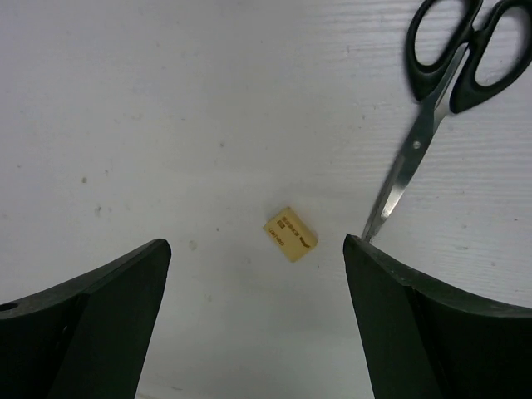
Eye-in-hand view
the scissors @ (x=429, y=81) lateral offset (mm; use signs: + is right): 97
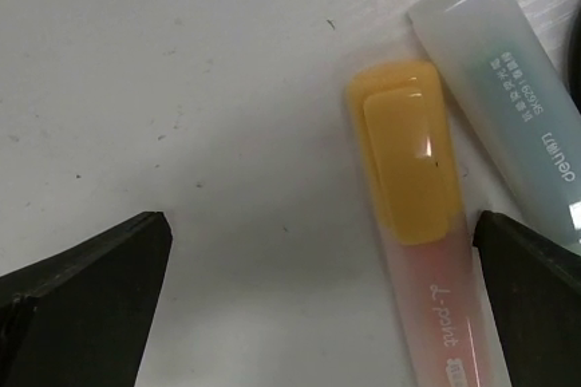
the orange highlighter @ (x=396, y=105) lateral offset (mm; use signs: + is right): 19
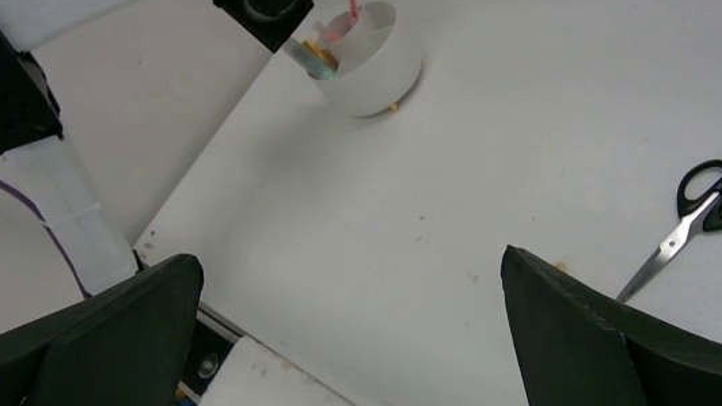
the scissors @ (x=702, y=215) lateral offset (mm; use signs: + is right): 280
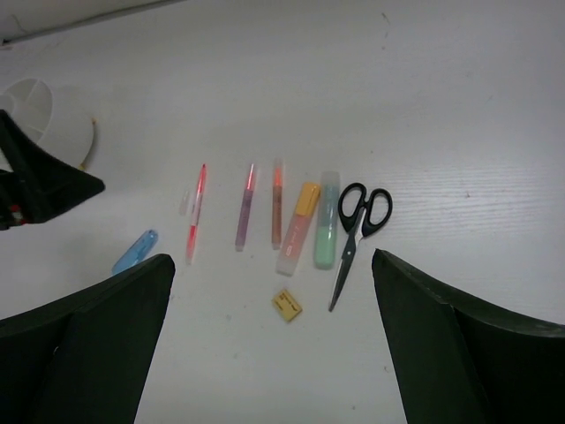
the green highlighter @ (x=327, y=231) lateral offset (mm; positive means right): 58
